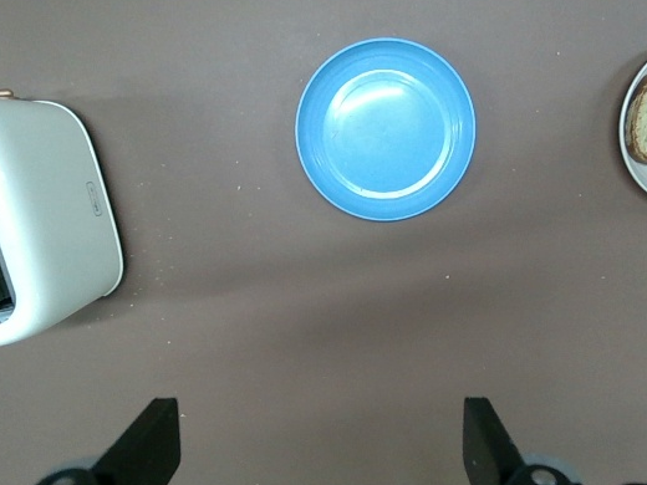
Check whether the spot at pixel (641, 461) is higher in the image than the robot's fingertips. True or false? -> false
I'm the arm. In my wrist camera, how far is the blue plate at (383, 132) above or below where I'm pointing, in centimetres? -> up 13.3 cm
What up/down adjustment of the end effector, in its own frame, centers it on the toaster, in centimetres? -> up 2.7 cm
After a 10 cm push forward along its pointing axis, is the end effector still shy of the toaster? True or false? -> true
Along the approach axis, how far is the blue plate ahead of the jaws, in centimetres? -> 39.7 cm
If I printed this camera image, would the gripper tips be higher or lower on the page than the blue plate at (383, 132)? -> lower
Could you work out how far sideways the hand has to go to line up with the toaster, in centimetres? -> left 27.1 cm
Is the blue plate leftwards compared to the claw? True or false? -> false
